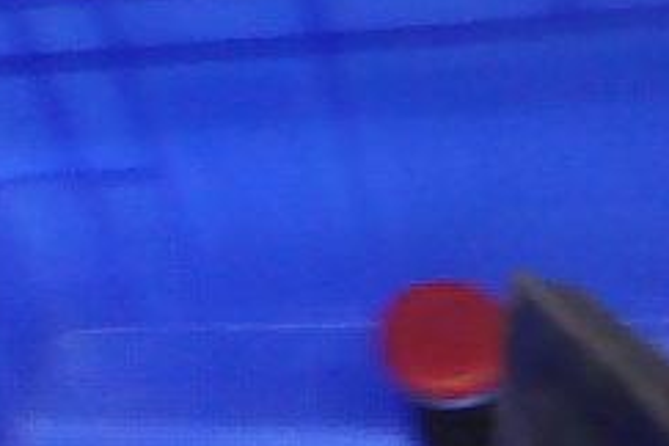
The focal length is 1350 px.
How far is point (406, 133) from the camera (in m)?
0.416
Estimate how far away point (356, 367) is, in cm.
46.1
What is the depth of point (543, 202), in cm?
42.2
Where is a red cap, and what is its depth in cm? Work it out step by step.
Pixel: (441, 331)
Opposite edges: (441, 282), (441, 400)
Span in pixels = 400 − 282 = 118 px
Actual span ≈ 3.4 cm
Depth = focal length × actual span ÷ span in pixels = 1350 × 3.4 ÷ 118 = 38.9 cm
